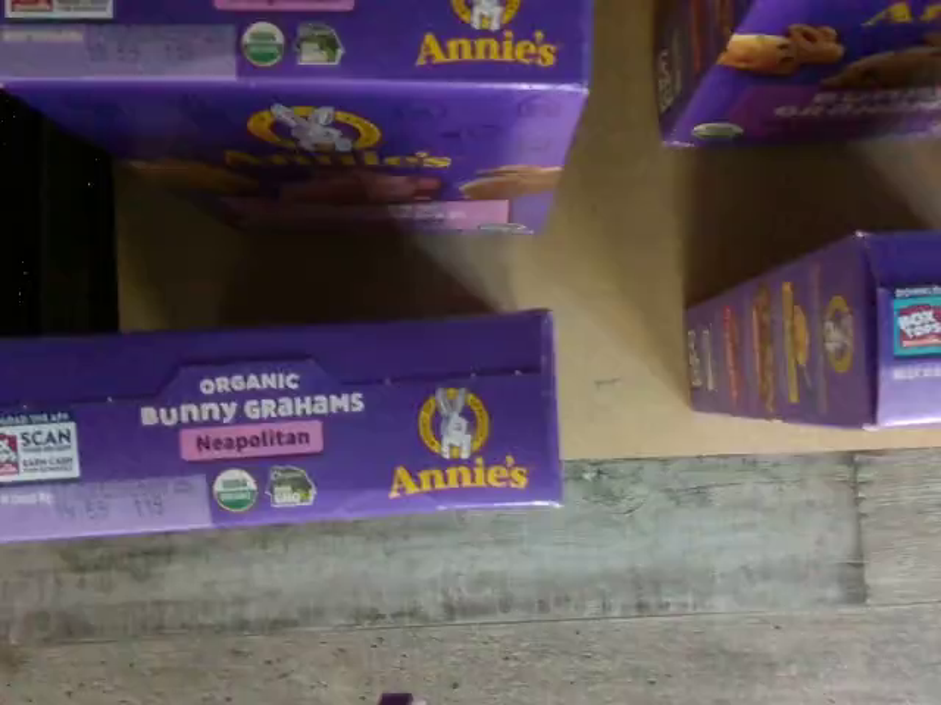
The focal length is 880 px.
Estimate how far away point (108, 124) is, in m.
0.232
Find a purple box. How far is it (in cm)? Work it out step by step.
Position in the image: (149, 432)
Endpoints: (271, 330), (281, 522)
Span in pixels = sqrt((281 - 271)**2 + (522 - 330)**2) = 192 px
Physical span ~ 4.3 cm
Distance from the camera = focal length * physical span / span in pixels = 880 * 4.3 / 192 = 19.7 cm
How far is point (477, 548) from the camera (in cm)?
46.8
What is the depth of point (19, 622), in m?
0.475
